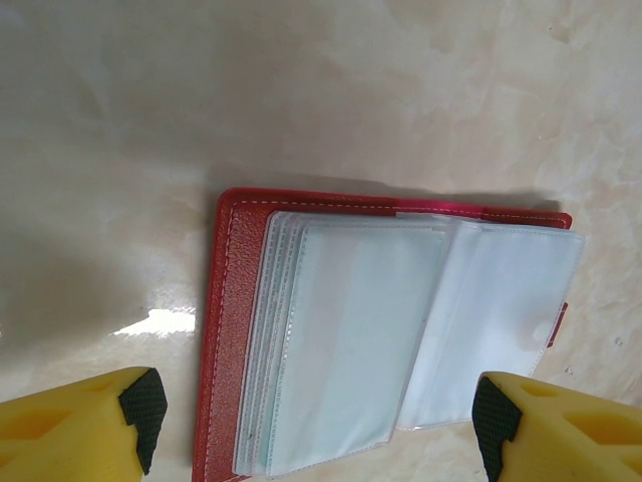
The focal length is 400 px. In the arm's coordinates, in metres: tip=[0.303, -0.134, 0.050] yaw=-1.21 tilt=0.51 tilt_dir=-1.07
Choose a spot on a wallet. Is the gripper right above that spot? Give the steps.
Wallet: pixel (362, 310)
Where the gripper would land: (273, 331)
Offset right in the picture ≈ 0.029 m
Offset up in the picture ≈ 0.000 m
Picture right, in the arm's axes = (cos(yaw), sin(yaw)) = (cos(-1.21), sin(-1.21)) = (0.353, -0.936)
Picture up, in the arm's axes = (-sin(yaw), cos(yaw)) = (0.936, 0.353)
Move = offset right × picture right + offset up × picture up = 0.029 × (0.353, -0.936) + 0.000 × (0.936, 0.353) = (0.010, -0.027) m
Target = tip + move = (0.303, -0.134) + (0.010, -0.027) = (0.313, -0.161) m
Distance to move = √(0.010² + (-0.027)²) = 0.029 m
Lined up (within 0.02 m)? 0.029 ≥ 0.02, so no
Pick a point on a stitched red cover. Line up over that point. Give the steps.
Stitched red cover: pixel (244, 210)
Where the gripper would land: (273, 331)
Offset right in the picture ≈ -0.005 m
Offset up in the picture ≈ 0.037 m
Picture right, in the arm's axes = (cos(yaw), sin(yaw)) = (cos(-1.21), sin(-1.21)) = (0.353, -0.936)
Picture up, in the arm's axes = (-sin(yaw), cos(yaw)) = (0.936, 0.353)
Move = offset right × picture right + offset up × picture up = -0.005 × (0.353, -0.936) + 0.037 × (0.936, 0.353) = (0.033, 0.018) m
Target = tip + move = (0.303, -0.134) + (0.033, 0.018) = (0.336, -0.116) m
Distance to move = √(0.033² + 0.018²) = 0.038 m
Lined up already (within 0.02 m)? 0.038 ≥ 0.02, so no
